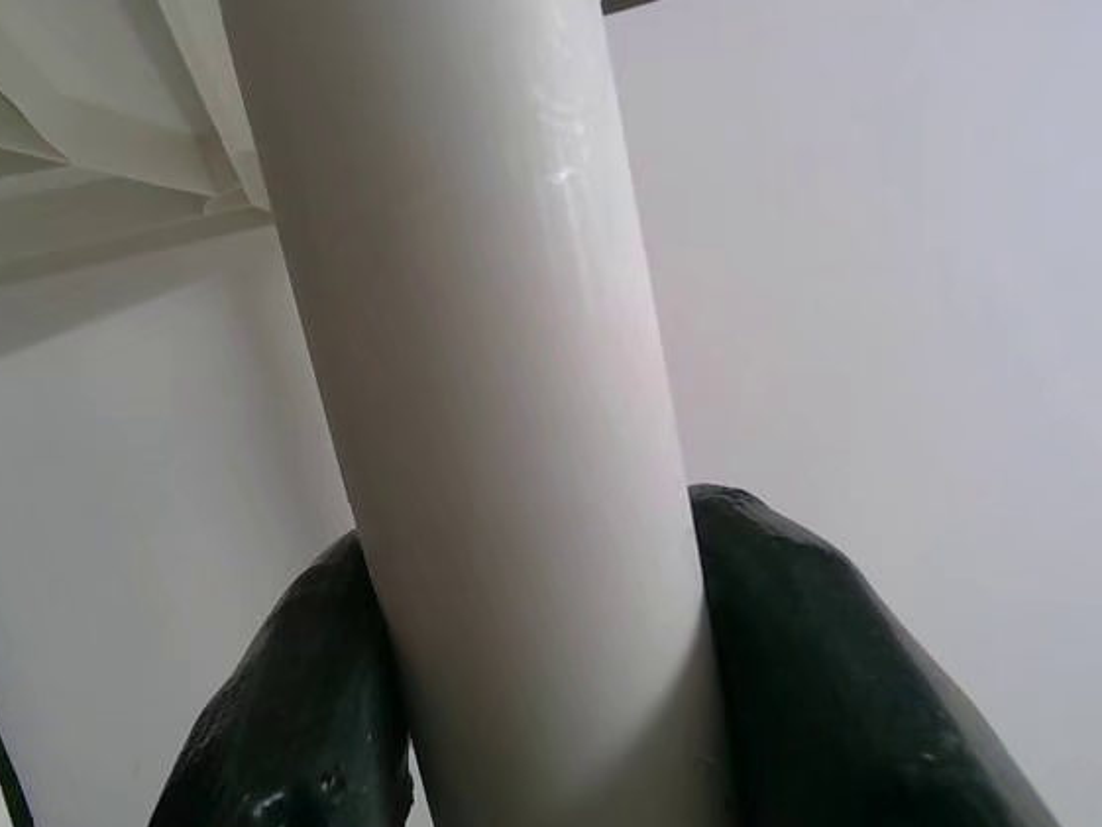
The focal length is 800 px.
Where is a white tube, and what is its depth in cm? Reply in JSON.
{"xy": [440, 142], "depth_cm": 6.0}
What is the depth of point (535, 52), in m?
0.06
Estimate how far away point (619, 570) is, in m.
0.07
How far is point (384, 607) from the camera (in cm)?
7.3
